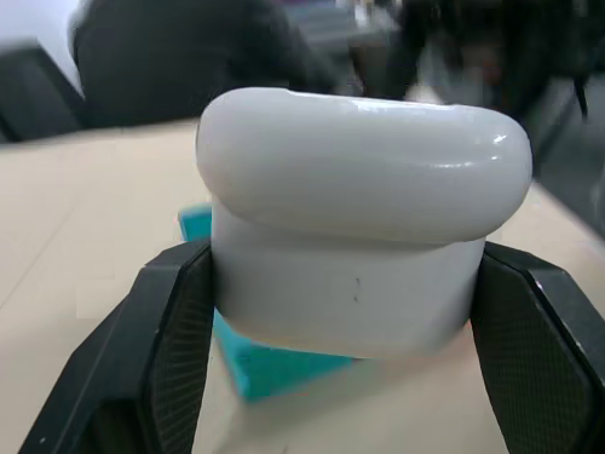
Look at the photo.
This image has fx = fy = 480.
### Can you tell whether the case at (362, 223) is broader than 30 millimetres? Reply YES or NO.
YES

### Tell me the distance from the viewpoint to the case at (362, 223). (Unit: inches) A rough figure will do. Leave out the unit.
3

